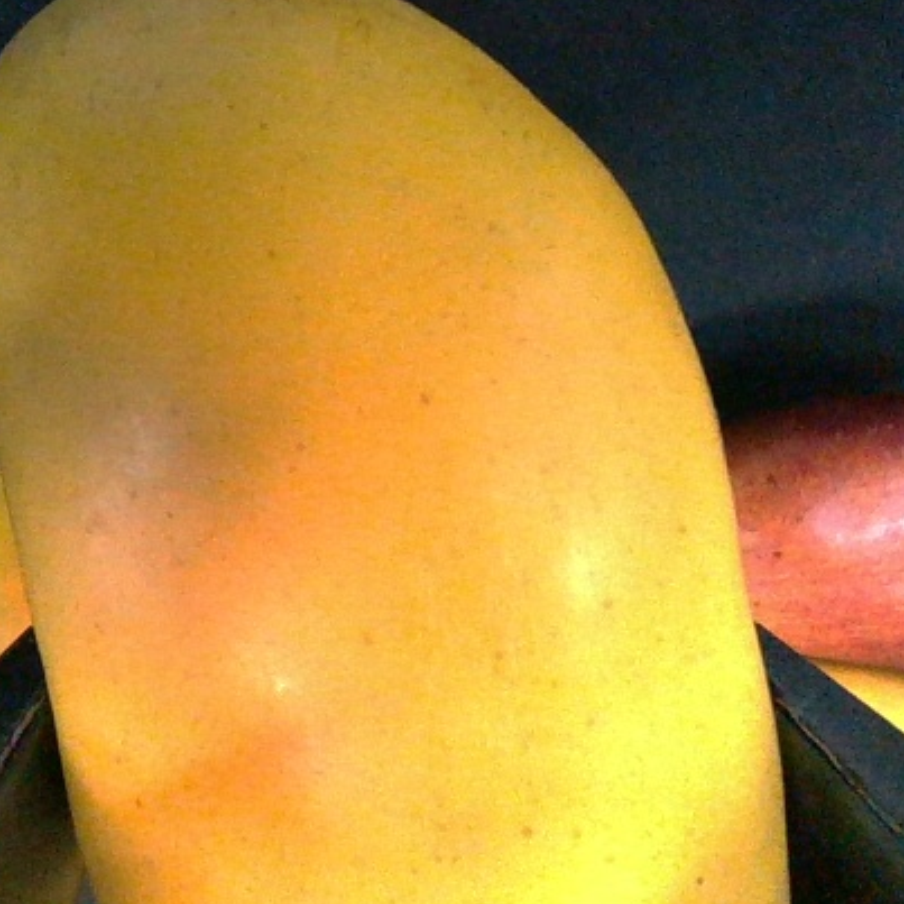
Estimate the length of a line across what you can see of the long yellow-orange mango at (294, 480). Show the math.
Physical span: about 5.7 cm
Endpoints: (15, 532), (710, 403)
Span in the image = sqrt((710 - 15)^2 + (532 - 403)^2) = 707 px
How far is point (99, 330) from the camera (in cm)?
6.6
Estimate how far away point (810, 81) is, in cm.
16.2
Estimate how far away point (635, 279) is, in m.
0.071
